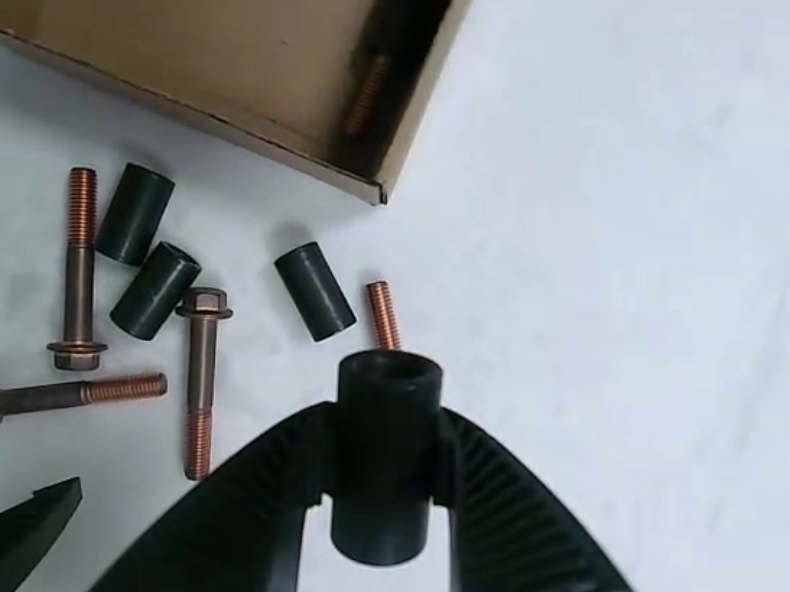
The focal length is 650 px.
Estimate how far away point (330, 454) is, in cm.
13.4
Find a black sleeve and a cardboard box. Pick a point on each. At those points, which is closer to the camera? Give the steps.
Black sleeve: pixel (386, 465), depth ~ 12.9 cm
Cardboard box: pixel (204, 67), depth ~ 23.8 cm
Depths: 12.9 < 23.8
Answer: black sleeve
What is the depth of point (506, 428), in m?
0.258
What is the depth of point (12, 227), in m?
0.246
